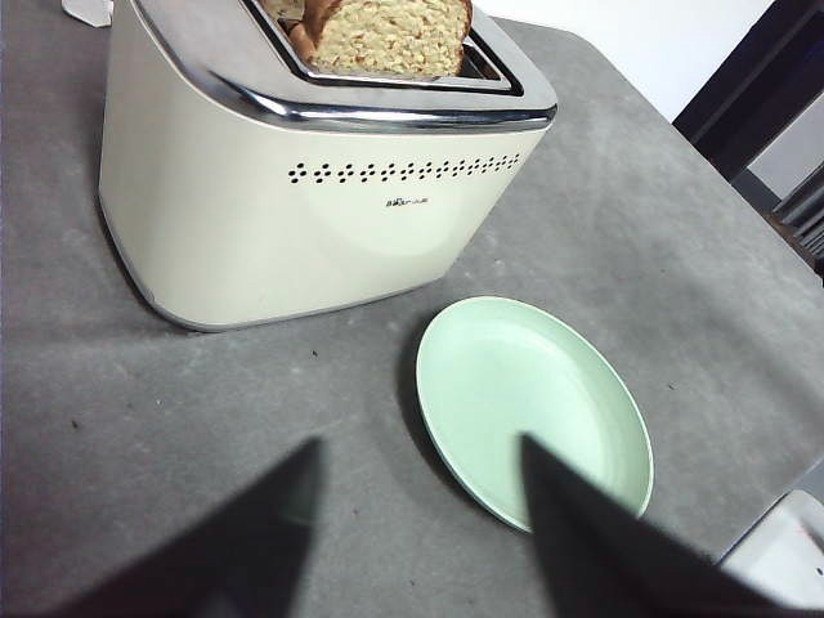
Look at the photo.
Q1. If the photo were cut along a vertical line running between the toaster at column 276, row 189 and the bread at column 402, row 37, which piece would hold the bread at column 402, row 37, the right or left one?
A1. right

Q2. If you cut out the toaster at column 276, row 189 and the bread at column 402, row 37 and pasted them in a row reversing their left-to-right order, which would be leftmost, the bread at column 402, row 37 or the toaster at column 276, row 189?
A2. the bread

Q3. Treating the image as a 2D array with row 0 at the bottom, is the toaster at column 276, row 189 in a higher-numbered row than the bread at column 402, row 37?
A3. no

